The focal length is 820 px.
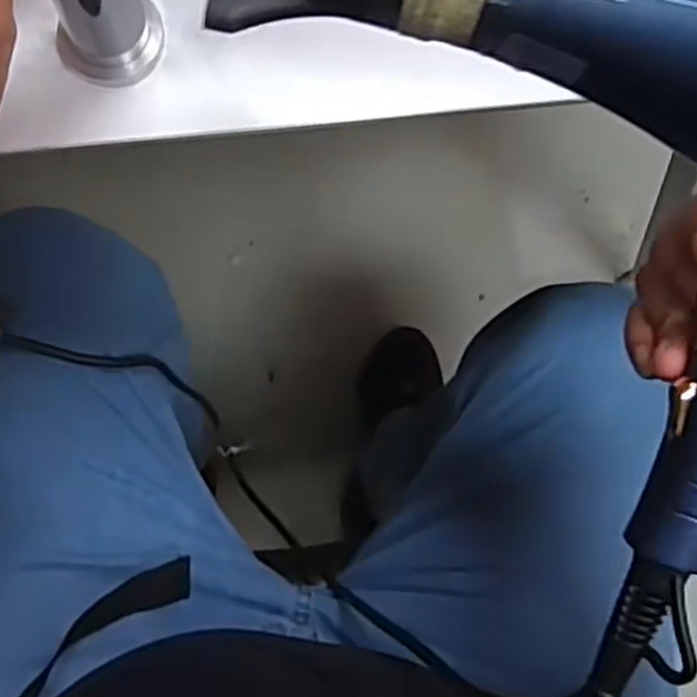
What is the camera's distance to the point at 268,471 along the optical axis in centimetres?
103.7

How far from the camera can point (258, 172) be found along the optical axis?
107.1 centimetres

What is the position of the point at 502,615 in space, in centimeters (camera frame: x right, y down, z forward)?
(8.5, 15.0, 49.2)

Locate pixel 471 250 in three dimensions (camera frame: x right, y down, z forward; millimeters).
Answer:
(162, -136, 1118)

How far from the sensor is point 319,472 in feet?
3.494

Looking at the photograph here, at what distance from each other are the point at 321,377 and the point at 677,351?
80.1 cm

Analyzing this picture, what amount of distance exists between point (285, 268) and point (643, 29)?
2.823 feet

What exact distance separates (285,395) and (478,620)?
59.5 centimetres

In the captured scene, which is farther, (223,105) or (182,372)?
(182,372)

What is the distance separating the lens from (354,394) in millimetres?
1082

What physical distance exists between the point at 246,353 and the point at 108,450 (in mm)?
528

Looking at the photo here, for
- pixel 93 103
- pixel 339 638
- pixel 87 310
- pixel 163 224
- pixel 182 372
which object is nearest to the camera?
pixel 93 103

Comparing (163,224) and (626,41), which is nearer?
(626,41)

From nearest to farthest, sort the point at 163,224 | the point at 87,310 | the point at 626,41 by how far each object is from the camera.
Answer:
1. the point at 626,41
2. the point at 87,310
3. the point at 163,224

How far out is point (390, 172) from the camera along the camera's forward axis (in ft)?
3.639

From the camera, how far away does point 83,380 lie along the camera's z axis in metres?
0.538

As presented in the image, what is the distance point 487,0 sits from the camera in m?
0.243

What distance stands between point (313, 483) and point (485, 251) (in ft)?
1.262

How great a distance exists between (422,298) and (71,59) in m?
0.786

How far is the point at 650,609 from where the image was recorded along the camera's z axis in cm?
29.9

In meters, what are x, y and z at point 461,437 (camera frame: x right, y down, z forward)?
(0.077, 0.062, 0.599)

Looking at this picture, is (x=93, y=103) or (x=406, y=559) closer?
(x=93, y=103)

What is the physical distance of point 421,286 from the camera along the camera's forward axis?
1.112 metres
